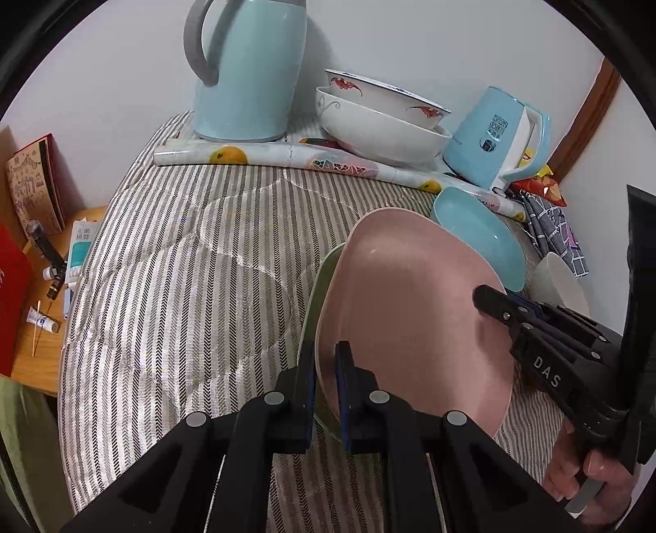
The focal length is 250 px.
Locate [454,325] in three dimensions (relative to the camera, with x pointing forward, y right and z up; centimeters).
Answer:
(17.2, 10.0, -3.1)

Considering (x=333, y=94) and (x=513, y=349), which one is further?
(x=333, y=94)

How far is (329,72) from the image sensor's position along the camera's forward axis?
22.3 centimetres

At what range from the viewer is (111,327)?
12.0cm

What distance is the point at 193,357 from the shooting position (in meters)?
0.130

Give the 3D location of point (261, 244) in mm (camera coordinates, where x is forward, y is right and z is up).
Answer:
(187, -48, 31)

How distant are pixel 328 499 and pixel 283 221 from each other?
20.5 centimetres

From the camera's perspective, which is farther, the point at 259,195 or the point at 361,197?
the point at 361,197

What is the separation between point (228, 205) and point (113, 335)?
0.140 meters

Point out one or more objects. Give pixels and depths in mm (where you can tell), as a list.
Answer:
- striped quilted cloth (185, 267): 159 mm
- green plate (318, 295)

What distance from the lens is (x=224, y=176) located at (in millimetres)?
218

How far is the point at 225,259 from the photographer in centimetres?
17.2

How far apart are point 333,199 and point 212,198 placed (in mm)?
116

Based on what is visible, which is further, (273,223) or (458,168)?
(458,168)

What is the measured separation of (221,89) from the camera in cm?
19.2

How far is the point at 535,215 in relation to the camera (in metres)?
0.339

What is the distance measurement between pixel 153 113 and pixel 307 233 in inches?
14.22

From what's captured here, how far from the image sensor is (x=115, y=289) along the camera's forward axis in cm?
13.3
